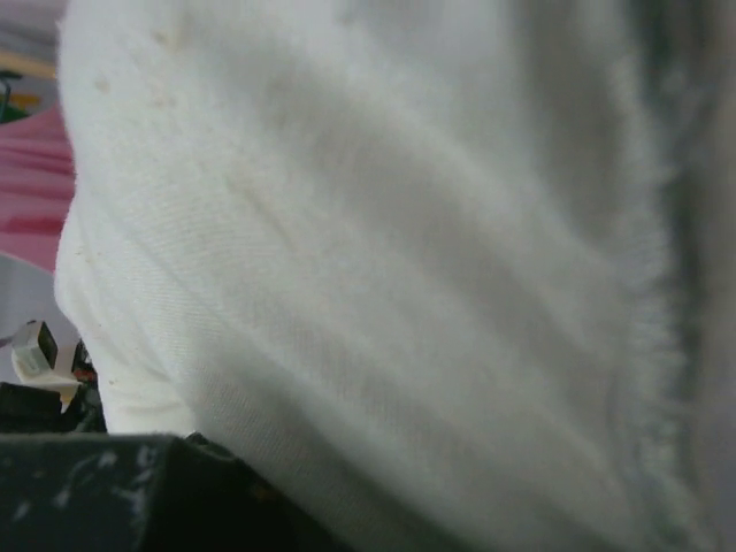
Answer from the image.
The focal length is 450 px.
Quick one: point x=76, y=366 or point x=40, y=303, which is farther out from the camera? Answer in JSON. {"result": "point x=40, y=303"}
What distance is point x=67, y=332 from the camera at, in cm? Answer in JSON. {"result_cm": 85.6}
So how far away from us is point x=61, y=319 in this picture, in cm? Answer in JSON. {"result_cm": 84.5}
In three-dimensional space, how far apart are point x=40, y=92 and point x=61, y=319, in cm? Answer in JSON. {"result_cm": 40.3}
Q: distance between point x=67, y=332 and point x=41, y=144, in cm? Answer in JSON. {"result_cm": 37.8}
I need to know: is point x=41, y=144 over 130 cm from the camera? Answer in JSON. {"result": false}
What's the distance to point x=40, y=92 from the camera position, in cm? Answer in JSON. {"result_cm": 75.3}
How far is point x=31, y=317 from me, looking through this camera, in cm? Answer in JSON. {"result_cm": 81.9}
